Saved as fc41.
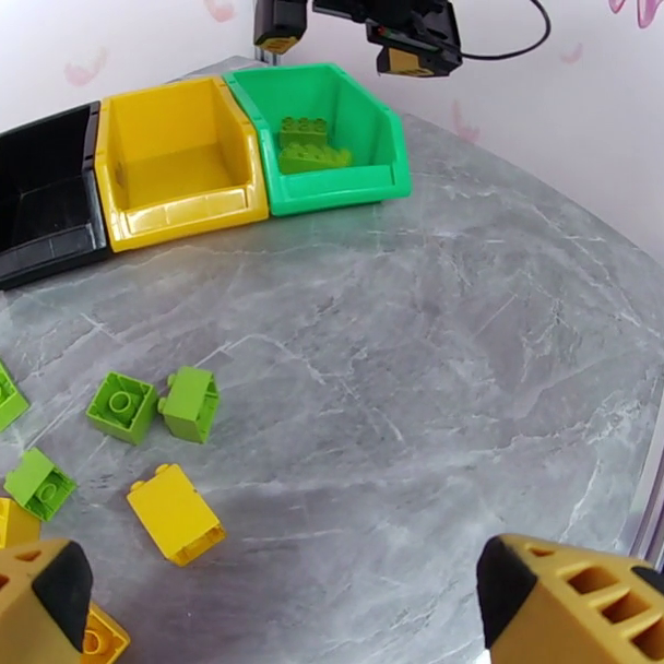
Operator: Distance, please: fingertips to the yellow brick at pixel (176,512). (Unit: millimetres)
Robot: 131
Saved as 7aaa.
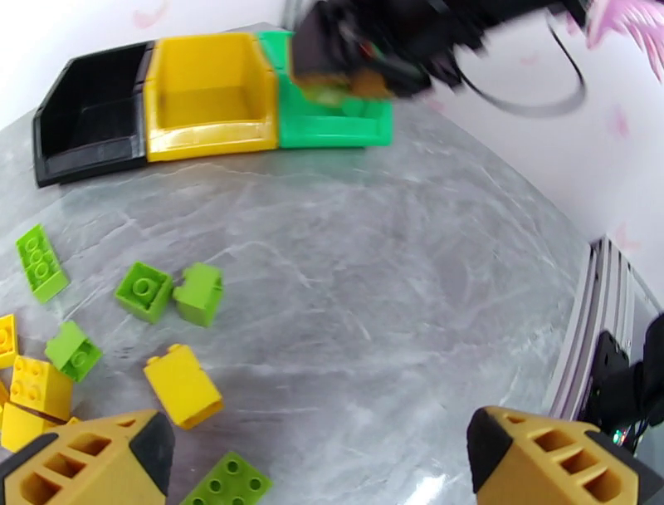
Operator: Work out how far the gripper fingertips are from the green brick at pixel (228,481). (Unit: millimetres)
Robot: 117
